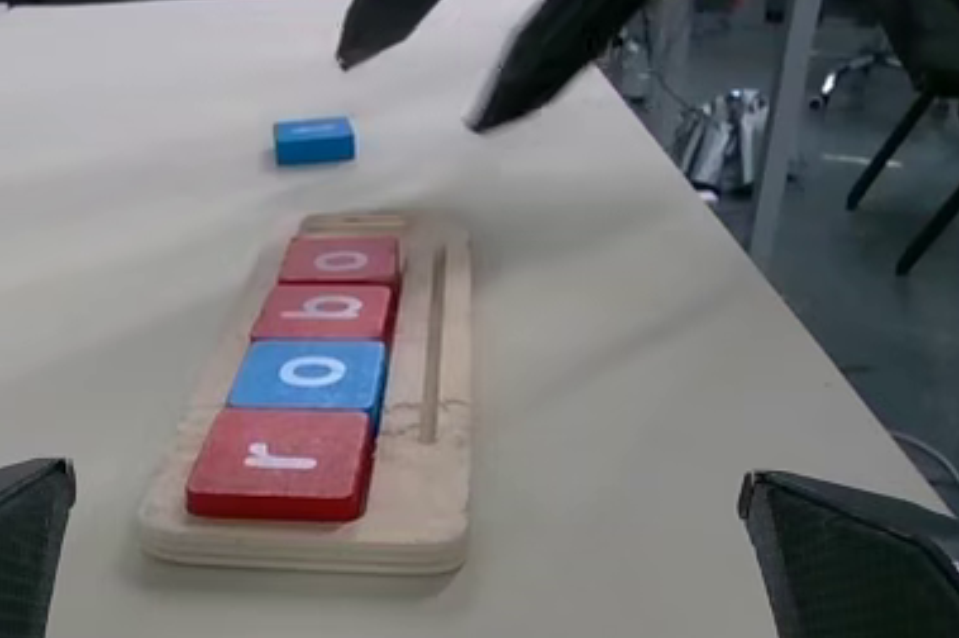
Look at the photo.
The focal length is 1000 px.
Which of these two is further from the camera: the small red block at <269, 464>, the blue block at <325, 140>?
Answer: blue block
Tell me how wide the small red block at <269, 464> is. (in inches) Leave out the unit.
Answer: 1.3
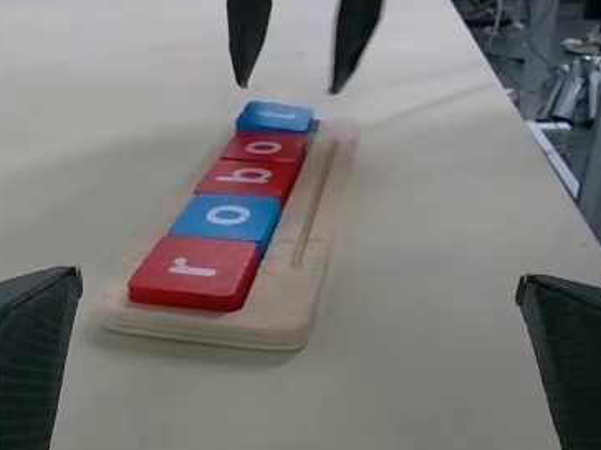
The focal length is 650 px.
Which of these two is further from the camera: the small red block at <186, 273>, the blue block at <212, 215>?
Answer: blue block
